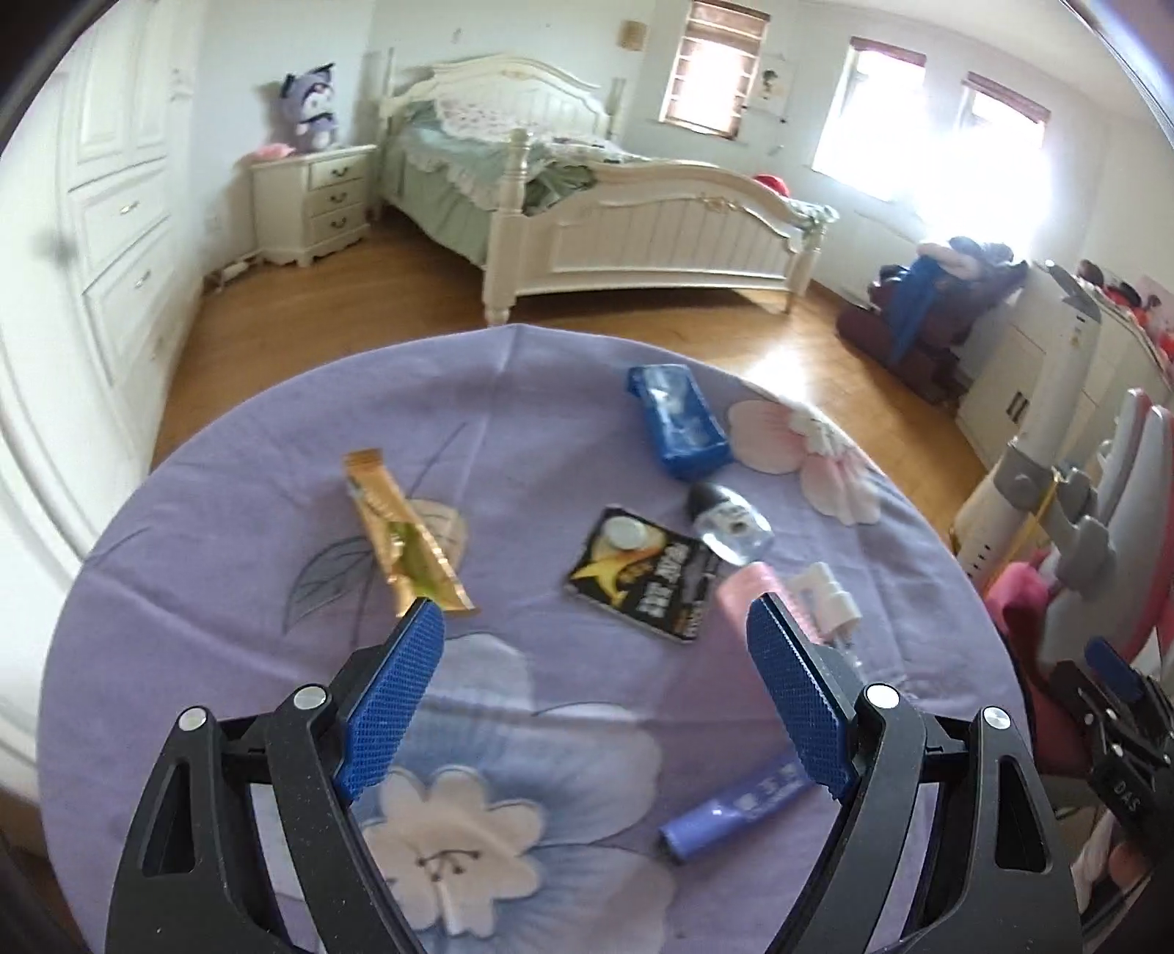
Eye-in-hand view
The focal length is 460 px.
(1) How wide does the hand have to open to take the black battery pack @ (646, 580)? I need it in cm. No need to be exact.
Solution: 6cm.
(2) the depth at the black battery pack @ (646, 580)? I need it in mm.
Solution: 205mm.
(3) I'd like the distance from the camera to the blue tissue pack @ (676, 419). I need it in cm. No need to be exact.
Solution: 27cm.
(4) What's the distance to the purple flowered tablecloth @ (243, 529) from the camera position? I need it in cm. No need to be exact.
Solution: 17cm.
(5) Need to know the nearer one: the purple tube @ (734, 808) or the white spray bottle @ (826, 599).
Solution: The purple tube.
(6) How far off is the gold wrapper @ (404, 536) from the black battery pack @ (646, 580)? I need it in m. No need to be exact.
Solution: 0.11m.
